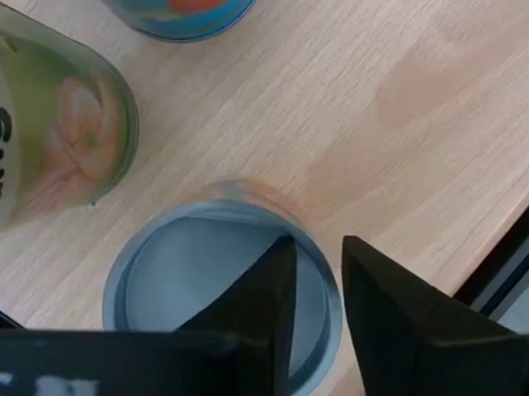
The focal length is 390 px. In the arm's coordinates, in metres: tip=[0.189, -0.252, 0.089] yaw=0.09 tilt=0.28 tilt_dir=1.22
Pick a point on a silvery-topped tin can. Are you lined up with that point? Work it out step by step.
Silvery-topped tin can: at (198, 280)
Where the gripper would land: (313, 248)
Offset right in the image: about -0.034 m
Offset up in the image: about -0.015 m
Image right, in the arm's axes = (cos(yaw), sin(yaw)) = (cos(0.09), sin(0.09)) = (0.996, 0.090)
Image up, in the arm's axes = (-sin(yaw), cos(yaw)) = (-0.090, 0.996)
Move = offset right * image right + offset up * image up = -0.034 * (0.996, 0.090) + (-0.015) * (-0.090, 0.996) = (-0.033, -0.018) m
New position = tip + move = (0.189, -0.252) + (-0.033, -0.018) = (0.156, -0.270) m
Distance to move = sqrt((-0.033)^2 + (-0.018)^2) = 0.038 m
Lined up (within 0.02 m)? 0.038 >= 0.02, so no
